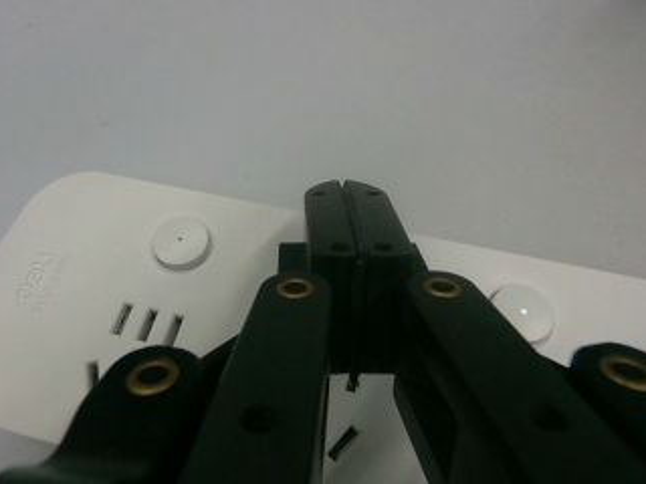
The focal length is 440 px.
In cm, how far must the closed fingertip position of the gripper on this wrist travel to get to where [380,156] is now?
6.9

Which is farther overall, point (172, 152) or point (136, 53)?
point (136, 53)

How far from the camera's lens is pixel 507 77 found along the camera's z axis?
19.0 cm

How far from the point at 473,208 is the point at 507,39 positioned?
0.100m

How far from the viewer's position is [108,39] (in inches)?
7.85

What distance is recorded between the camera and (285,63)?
0.192m

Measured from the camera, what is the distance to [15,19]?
20.6 cm

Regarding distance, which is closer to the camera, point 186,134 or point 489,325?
point 489,325

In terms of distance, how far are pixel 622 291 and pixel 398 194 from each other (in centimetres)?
7.4

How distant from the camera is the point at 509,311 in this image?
0.341ft

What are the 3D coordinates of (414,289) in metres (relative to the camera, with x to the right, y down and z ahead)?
(0.015, 0.008, 0.072)

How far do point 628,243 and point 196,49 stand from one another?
0.619ft

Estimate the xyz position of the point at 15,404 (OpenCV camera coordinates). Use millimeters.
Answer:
(-66, 35, 92)

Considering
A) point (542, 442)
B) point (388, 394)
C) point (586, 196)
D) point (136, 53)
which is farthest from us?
point (136, 53)

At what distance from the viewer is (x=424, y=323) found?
2.53 inches

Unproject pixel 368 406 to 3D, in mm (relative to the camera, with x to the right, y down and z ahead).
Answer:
(9, 33, 88)

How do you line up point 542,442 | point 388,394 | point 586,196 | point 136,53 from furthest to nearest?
1. point 136,53
2. point 586,196
3. point 388,394
4. point 542,442

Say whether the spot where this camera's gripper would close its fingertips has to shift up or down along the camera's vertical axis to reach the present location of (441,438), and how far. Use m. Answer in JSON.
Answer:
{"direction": "down", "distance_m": 0.033}

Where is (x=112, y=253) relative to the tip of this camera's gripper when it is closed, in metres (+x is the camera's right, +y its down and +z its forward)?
(-0.056, 0.007, 0.003)

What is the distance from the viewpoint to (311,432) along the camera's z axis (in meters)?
0.047

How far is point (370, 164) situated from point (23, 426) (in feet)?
0.425

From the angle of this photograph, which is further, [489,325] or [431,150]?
[431,150]

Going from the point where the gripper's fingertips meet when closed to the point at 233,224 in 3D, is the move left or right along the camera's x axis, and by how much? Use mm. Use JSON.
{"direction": "left", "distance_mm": 26}

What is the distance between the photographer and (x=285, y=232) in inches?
4.53

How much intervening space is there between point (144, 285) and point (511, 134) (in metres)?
0.146

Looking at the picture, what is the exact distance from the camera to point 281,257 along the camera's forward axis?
0.092 metres
